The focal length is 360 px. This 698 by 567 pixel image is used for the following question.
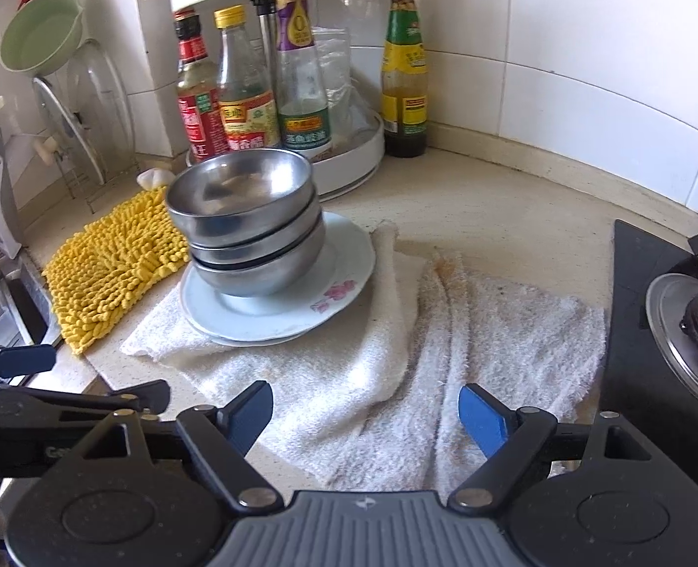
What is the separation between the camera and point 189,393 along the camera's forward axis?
0.893 ft

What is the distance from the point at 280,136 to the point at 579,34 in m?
0.424

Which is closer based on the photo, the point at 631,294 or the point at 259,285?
the point at 259,285

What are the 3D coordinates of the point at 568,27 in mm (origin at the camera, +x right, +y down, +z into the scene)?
(286, -349, 336)

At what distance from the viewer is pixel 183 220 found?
0.771ft

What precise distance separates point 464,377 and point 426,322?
63 mm

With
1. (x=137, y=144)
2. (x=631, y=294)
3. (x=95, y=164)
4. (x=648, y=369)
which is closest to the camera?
(x=648, y=369)

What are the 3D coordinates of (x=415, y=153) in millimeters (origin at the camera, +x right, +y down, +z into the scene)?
(102, -203, 541)

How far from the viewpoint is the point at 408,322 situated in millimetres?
302

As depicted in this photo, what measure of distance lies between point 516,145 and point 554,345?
347mm

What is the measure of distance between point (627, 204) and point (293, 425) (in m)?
0.536

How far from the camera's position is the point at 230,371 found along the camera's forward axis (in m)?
0.278

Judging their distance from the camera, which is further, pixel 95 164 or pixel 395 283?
pixel 95 164

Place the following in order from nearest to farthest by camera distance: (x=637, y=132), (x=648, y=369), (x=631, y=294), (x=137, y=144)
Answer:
(x=648, y=369) < (x=631, y=294) < (x=637, y=132) < (x=137, y=144)

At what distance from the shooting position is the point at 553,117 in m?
0.435

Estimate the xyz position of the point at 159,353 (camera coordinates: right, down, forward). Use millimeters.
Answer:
(-155, 55, 269)

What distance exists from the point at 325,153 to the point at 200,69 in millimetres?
190

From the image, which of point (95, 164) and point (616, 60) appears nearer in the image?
point (616, 60)

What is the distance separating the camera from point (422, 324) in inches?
11.88

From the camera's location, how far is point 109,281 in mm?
370

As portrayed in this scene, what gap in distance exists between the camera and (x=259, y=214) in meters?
0.232

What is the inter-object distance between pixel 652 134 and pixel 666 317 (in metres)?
0.278

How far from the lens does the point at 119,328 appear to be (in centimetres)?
33.0
